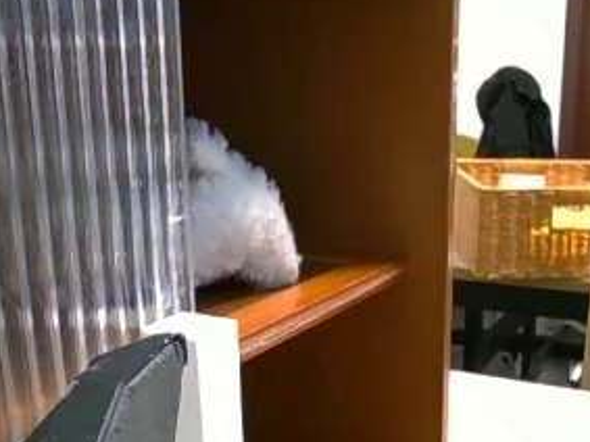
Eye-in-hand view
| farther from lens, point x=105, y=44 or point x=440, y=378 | point x=440, y=378 |
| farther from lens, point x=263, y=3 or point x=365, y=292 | point x=263, y=3 |
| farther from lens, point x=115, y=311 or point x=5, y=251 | point x=115, y=311 |
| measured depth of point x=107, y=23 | 233 mm |
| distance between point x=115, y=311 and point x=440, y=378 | 274 mm |
